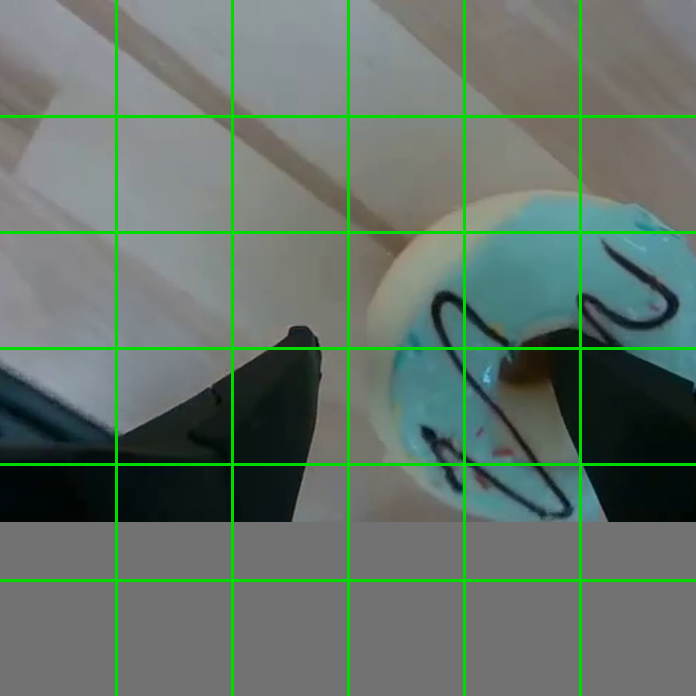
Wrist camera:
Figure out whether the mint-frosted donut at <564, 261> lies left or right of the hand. Right.
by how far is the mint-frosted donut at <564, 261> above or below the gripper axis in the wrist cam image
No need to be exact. Up 1 in.
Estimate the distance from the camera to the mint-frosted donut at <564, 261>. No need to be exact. 4 in.
